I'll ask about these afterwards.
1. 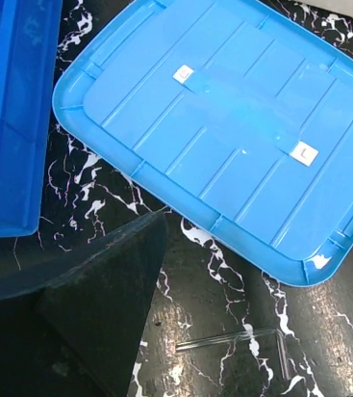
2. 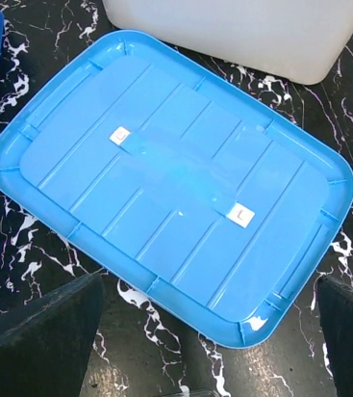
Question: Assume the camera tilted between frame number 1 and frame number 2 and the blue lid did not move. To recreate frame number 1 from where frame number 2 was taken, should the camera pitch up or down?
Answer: Down

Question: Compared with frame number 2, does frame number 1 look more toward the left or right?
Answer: Left

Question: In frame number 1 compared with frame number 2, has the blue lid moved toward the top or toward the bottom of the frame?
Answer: Toward the top

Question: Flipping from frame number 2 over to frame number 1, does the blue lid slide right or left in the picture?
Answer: Right

